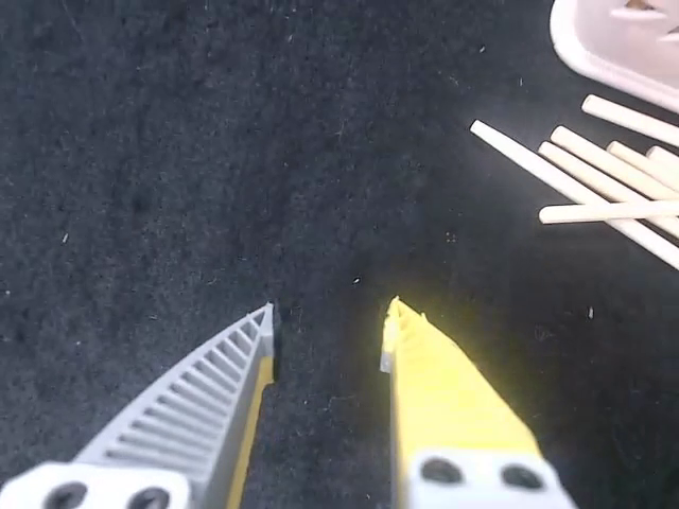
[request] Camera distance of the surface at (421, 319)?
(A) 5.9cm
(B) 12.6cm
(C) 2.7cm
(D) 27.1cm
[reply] (B)
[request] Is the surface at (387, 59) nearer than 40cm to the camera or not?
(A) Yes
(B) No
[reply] (A)
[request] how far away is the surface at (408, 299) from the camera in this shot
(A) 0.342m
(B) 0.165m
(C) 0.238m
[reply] (B)
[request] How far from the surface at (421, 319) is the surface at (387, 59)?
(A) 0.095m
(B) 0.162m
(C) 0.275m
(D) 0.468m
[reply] (A)
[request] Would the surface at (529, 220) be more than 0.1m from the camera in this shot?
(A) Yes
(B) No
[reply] (A)
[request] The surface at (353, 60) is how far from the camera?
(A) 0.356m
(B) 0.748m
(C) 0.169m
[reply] (C)
